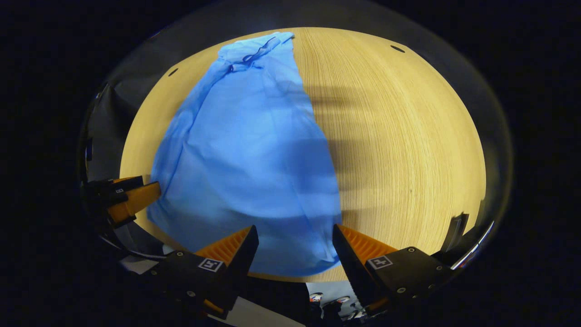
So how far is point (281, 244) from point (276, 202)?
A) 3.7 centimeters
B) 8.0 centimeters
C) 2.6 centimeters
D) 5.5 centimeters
D

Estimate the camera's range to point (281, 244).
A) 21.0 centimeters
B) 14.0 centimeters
B

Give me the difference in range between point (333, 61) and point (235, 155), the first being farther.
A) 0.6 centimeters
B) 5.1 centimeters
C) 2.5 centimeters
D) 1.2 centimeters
C

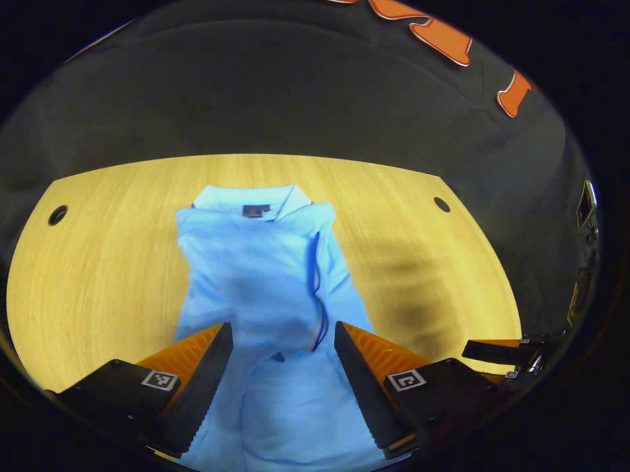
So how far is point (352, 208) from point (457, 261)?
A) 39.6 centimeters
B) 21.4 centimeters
B

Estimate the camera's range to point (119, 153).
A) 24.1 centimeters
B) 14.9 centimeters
A

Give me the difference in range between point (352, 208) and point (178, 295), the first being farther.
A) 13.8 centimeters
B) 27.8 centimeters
A

